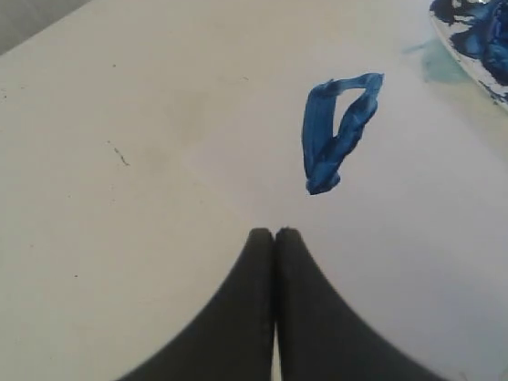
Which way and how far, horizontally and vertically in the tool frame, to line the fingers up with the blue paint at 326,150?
Shift 2.0 inches to the right and 2.8 inches down.

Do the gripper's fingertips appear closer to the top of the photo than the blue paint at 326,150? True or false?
False.

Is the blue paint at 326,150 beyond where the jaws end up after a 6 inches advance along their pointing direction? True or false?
true

